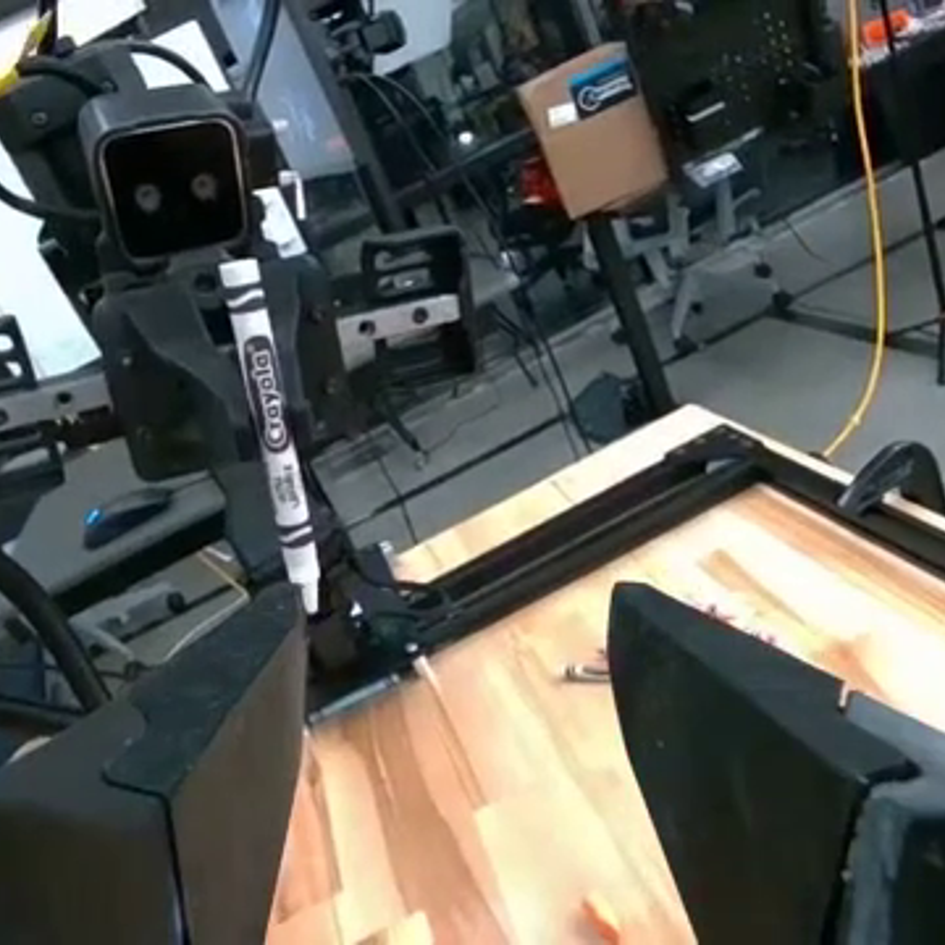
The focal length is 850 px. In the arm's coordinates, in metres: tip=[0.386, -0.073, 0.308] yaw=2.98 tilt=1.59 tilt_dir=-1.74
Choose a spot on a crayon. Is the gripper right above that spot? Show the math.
Crayon: at (263, 395)
Where the gripper would land: below the image
Error right in the image ≈ -0.040 m
Error up in the image ≈ 0.118 m
Image right, in the arm's axes = (cos(yaw), sin(yaw)) = (cos(2.98), sin(2.98)) = (-0.987, 0.161)
Image up, in the arm's axes = (-sin(yaw), cos(yaw)) = (-0.161, -0.987)
Move = error right × image right + error up × image up = -0.040 × (-0.987, 0.161) + 0.118 × (-0.161, -0.987) = (0.020, -0.123) m
Goal = tip + move = (0.386, -0.073) + (0.020, -0.123) = (0.406, -0.196) m
Length of the move = √(0.020² + (-0.123)²) = 0.125 m
Lined up (within 0.02 m)? 0.125 ≥ 0.02, so no
